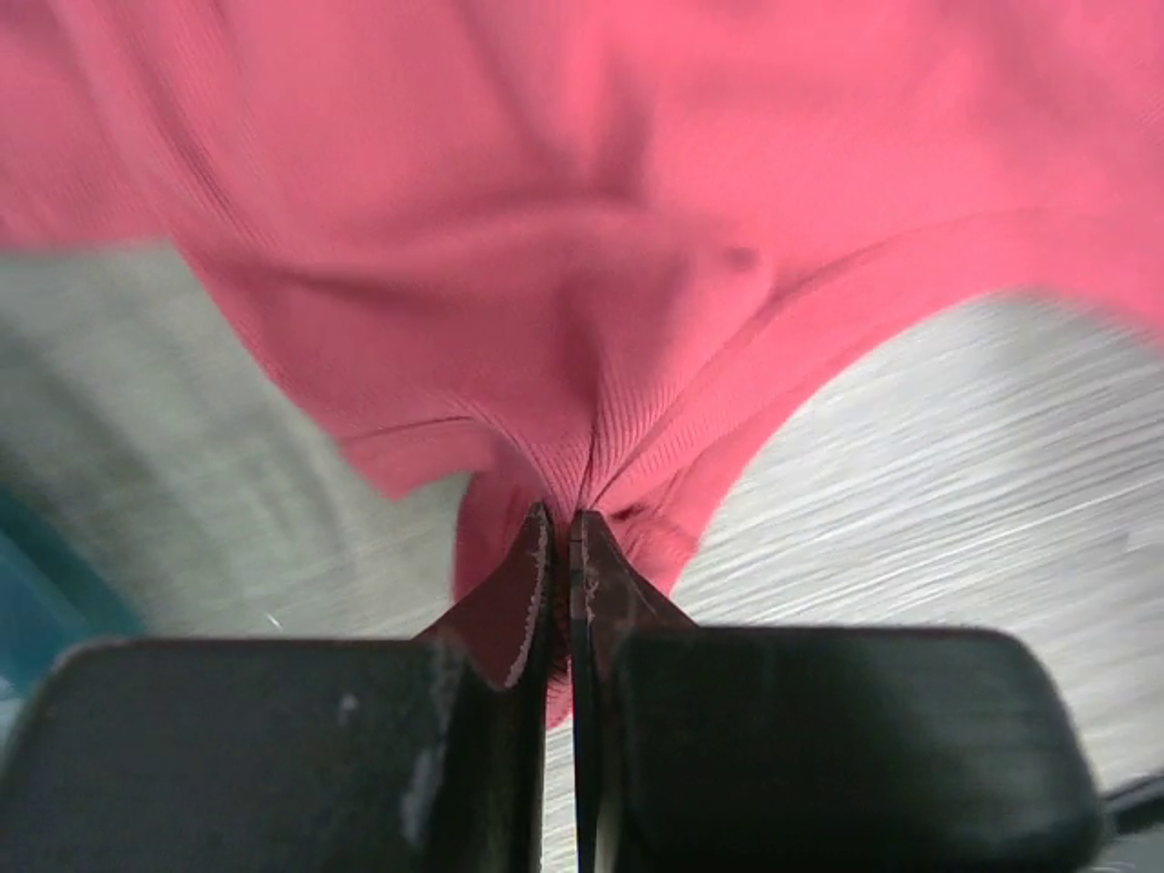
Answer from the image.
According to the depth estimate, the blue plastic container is 0.14 meters from the camera.
